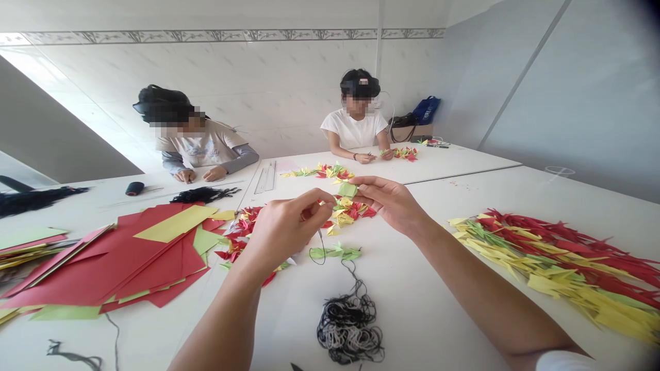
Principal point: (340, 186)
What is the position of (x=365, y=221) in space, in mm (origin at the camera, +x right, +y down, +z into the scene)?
(73, 138, 484)

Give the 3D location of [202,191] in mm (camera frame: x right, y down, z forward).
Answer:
(-547, 29, 646)

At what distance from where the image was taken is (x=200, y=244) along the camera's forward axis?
0.447 m

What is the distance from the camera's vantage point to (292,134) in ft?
6.317

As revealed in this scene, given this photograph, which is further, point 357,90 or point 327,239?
point 357,90

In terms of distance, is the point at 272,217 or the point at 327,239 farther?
the point at 327,239

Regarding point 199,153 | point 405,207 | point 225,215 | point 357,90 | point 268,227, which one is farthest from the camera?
point 199,153

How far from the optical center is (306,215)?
0.750ft

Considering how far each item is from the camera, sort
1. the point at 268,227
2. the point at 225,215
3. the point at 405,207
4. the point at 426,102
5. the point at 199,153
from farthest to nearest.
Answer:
the point at 426,102 > the point at 199,153 > the point at 225,215 > the point at 405,207 > the point at 268,227

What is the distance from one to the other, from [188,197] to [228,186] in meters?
0.158

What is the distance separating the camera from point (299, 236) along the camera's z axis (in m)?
0.186

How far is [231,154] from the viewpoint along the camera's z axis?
1.010 meters

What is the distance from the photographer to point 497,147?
138.3 centimetres

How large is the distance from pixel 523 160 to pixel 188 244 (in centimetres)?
219.8

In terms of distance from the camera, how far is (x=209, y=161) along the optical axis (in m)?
1.015

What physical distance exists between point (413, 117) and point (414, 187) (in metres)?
1.744

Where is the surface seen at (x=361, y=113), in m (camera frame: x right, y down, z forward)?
(0.144, -0.650, 1.106)

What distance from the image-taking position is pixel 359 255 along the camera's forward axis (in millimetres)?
377

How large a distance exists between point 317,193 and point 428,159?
849mm

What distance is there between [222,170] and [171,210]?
0.339m

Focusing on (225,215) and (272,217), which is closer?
(272,217)

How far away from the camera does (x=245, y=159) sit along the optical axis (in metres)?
0.923

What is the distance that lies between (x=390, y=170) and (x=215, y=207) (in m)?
0.737
